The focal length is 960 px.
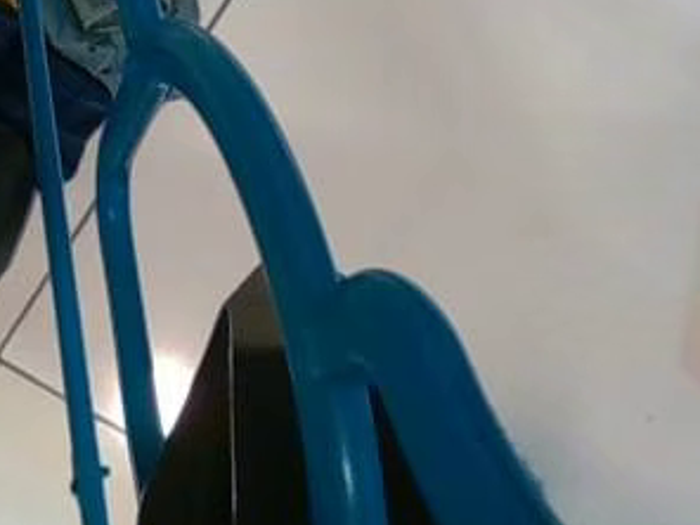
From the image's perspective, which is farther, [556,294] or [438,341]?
[556,294]

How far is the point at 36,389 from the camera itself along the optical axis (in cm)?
65.8

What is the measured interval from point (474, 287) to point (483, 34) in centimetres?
18.5

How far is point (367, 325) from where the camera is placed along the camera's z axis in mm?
66

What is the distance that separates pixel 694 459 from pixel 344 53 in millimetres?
434

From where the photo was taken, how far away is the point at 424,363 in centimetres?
6.4

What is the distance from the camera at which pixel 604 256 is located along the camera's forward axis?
759 millimetres

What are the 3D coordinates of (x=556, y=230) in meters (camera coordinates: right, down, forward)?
(0.151, -0.026, 0.743)

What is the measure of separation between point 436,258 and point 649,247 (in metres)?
0.171

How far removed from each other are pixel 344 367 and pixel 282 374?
0.040ft

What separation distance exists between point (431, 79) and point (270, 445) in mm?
634

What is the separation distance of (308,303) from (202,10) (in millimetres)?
593

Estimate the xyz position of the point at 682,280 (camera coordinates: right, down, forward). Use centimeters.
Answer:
(25.1, 1.1, 78.3)

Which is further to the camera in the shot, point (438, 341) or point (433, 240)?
point (433, 240)

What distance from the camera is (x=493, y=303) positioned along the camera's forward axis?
2.429 ft

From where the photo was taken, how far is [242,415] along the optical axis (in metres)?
0.075

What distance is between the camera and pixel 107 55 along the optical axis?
0.585 m

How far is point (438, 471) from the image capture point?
0.209 feet

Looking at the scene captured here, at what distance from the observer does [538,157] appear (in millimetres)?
725

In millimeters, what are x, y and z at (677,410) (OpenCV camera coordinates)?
(251, 113, 807)
